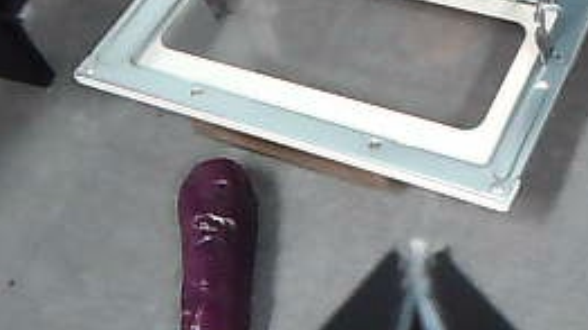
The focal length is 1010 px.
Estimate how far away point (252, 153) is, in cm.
63.9
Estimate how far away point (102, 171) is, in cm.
64.6
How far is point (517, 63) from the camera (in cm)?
59.8
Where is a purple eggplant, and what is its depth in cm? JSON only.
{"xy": [214, 203], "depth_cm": 57.5}
